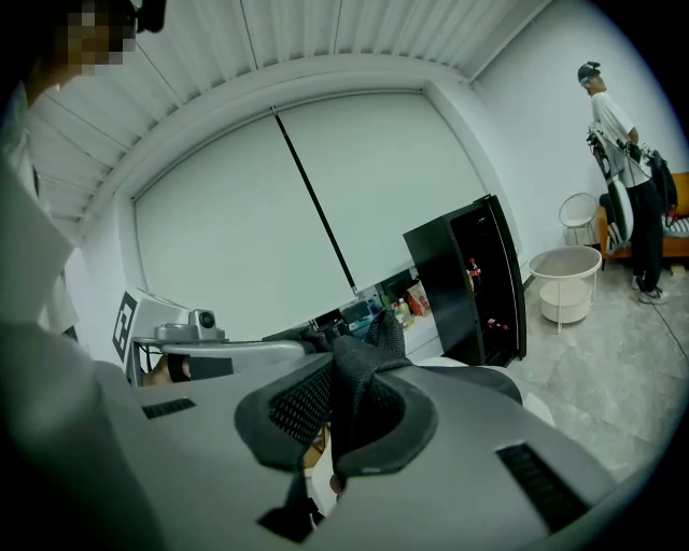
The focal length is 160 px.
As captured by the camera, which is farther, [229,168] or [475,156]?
[475,156]

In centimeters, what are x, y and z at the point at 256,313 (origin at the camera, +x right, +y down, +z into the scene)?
(-63.2, 30.3, 108.7)

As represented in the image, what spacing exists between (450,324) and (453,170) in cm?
147.5

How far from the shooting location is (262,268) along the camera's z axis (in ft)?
3.58

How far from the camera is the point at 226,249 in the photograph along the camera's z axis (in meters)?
1.05

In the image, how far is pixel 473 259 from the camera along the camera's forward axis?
0.78m

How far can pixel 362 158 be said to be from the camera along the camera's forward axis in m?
1.17

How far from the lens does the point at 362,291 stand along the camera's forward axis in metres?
1.18

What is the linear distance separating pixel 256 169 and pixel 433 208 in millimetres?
1489

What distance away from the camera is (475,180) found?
4.353ft

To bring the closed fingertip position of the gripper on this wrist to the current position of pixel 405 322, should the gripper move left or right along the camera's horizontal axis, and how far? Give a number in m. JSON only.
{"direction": "right", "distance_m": 0.458}

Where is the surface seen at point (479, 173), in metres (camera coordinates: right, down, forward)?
(1.481, -1.073, 1.308)

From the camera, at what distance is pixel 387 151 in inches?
47.07

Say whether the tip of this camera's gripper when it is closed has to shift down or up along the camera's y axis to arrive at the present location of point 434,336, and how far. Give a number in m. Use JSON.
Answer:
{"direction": "down", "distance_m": 0.404}

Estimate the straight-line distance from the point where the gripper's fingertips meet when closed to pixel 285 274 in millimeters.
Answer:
1084

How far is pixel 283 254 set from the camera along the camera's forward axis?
1110mm

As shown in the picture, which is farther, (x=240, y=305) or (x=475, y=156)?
(x=475, y=156)

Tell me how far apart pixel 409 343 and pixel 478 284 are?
0.57 m

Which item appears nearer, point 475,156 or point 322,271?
point 322,271

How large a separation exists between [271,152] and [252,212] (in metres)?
0.54

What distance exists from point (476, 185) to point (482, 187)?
112 millimetres

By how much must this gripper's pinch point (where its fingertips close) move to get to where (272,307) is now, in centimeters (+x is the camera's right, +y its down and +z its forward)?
(-50.0, 20.0, 99.6)

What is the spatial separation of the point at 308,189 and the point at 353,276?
72.5 cm

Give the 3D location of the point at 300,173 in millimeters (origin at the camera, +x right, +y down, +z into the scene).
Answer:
(-327, -754, 1119)

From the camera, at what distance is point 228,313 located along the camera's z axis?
1057 mm
